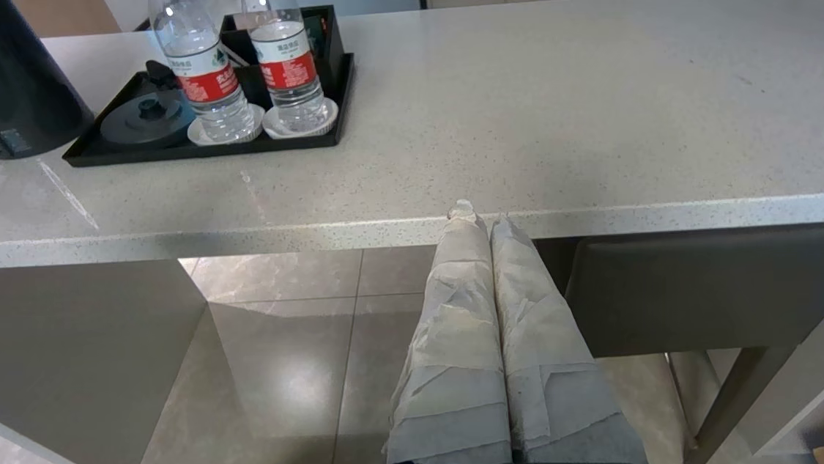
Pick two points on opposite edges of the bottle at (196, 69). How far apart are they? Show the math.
Real size ≈ 5.9 cm
Edge pixels: (178, 77), (227, 56)
Apparent size = √((227 − 178)² + (77 − 56)²) = 53 px
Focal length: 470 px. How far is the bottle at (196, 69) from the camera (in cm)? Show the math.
Distance from the camera = focal length × real size ÷ apparent size = 470 × 5.9 ÷ 53 = 52.3 cm
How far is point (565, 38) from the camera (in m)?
0.718
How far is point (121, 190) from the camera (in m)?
0.554
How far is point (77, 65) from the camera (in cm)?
79.7
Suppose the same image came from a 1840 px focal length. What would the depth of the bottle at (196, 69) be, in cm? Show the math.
Distance from the camera = focal length × real size ÷ apparent size = 1840 × 5.9 ÷ 53 = 204.8 cm
